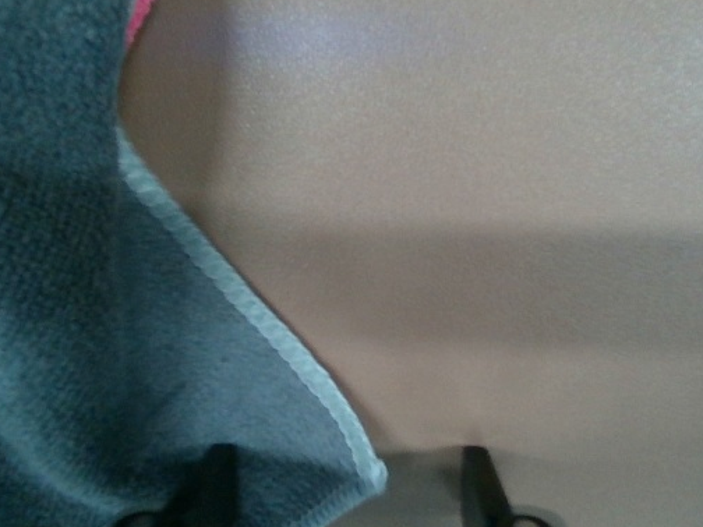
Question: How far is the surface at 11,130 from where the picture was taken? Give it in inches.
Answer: 3.9 in.

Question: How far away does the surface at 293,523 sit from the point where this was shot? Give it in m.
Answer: 0.149 m.

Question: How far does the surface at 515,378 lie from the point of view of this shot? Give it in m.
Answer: 0.140 m.

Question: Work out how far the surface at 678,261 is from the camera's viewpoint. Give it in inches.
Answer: 5.1 in.

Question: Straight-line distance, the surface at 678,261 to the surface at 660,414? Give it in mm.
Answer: 42 mm.

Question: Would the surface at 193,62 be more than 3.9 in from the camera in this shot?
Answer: Yes.

